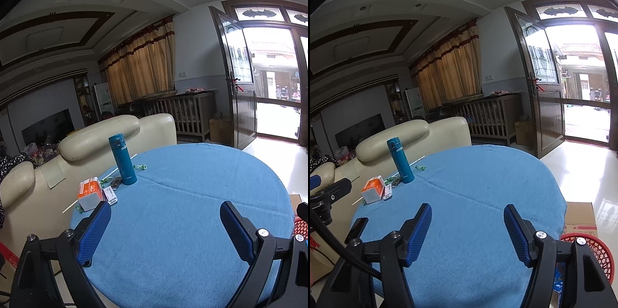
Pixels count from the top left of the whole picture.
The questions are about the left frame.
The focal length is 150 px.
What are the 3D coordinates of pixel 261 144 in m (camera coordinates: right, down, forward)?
(1.733, -0.186, 1.905)

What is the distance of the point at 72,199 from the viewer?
627 mm

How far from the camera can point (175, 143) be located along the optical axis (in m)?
1.15

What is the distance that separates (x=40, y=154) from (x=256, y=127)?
13.102ft

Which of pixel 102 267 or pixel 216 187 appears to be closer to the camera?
pixel 102 267

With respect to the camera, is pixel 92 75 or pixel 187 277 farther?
pixel 92 75

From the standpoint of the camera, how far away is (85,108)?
3.95 meters

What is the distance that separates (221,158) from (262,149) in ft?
5.71

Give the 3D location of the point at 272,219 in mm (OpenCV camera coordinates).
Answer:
(327, 179, 274)

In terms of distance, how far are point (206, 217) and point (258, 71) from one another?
107.83 inches

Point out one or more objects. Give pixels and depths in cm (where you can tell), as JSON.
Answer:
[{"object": "cream sofa", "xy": [108, 135]}, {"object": "round blue table", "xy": [188, 189], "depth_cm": 49.8}, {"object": "red mesh basket", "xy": [303, 231]}, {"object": "thin white straw", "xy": [112, 172], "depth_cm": 74.4}, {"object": "small white labelled packet", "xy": [110, 195], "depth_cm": 53.9}]

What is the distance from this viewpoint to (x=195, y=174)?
57.3 cm

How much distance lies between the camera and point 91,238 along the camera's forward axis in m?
0.08

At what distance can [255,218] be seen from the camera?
0.992 feet

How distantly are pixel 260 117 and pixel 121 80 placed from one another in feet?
11.47

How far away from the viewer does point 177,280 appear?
0.22 metres

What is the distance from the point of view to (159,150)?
2.928 feet

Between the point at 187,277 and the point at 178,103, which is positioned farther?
the point at 178,103
